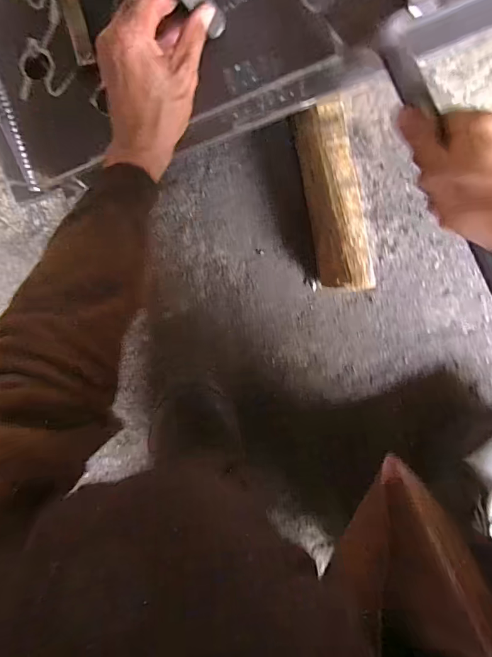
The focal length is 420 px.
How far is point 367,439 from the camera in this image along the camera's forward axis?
0.537 m

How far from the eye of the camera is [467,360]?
0.547 meters

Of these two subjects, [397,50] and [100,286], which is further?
[397,50]

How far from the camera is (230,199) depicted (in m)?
0.496

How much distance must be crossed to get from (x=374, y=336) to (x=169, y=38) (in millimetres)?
396

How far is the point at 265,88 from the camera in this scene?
14.98 inches

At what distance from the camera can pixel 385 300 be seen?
530 mm

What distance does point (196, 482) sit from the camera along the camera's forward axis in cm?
52.3

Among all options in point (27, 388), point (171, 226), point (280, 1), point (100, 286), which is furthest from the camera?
point (171, 226)

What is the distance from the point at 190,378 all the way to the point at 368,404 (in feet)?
0.738

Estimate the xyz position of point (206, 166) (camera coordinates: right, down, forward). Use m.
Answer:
(-0.048, -0.196, 0.487)

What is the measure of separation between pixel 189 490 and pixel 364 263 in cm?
33.8

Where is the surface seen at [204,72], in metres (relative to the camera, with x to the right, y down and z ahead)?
(-0.038, -0.235, 0.364)

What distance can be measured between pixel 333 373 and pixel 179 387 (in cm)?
19.4

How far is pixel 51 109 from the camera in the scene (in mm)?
367

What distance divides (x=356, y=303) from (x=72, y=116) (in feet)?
1.244

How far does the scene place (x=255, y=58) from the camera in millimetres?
370

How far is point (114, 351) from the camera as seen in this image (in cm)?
29.1

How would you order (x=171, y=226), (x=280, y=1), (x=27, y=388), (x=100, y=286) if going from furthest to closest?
1. (x=171, y=226)
2. (x=280, y=1)
3. (x=100, y=286)
4. (x=27, y=388)

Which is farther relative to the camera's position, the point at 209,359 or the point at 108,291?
the point at 209,359

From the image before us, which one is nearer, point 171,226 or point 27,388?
point 27,388

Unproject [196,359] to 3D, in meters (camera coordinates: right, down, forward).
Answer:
(-0.063, 0.038, 0.523)

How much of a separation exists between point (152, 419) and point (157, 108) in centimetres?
36.3
